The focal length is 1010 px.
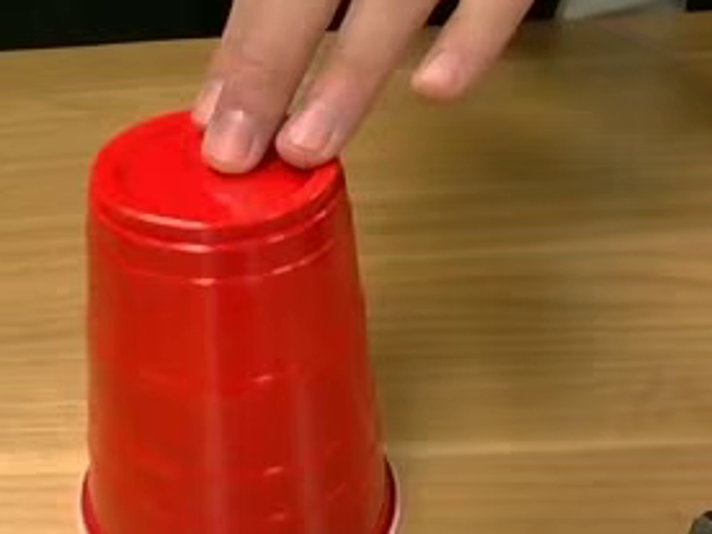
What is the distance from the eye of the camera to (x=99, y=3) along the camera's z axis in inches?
25.50

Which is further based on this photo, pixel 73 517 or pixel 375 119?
pixel 375 119

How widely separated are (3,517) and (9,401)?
53mm

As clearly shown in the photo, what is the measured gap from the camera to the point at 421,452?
0.322 metres

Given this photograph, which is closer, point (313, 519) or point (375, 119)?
point (313, 519)

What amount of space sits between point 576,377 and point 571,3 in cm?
34.8

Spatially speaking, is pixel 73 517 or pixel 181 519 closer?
pixel 181 519

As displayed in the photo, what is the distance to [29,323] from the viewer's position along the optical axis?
14.51 inches

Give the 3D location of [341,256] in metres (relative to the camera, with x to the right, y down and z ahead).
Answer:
(-0.004, -0.003, 0.241)

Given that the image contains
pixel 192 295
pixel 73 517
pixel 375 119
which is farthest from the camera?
pixel 375 119

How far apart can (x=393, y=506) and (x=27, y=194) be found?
0.240 m

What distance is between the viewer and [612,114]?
0.518 m

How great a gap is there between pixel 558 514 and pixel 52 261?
0.219m

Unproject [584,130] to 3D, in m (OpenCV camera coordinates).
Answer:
(0.107, -0.066, 0.505)

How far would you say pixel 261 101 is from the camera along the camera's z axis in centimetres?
22.9

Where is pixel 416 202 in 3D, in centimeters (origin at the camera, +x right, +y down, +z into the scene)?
(2.5, -2.8, 44.8)

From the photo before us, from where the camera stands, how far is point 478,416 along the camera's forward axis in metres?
0.336

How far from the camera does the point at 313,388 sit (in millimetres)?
244

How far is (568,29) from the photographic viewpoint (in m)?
0.610

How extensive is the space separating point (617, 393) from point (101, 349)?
0.182 meters

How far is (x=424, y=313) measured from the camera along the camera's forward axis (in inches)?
15.02

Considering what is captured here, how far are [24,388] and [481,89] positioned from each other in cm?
30.4

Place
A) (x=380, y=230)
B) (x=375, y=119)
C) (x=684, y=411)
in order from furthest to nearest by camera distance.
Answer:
(x=375, y=119) → (x=380, y=230) → (x=684, y=411)
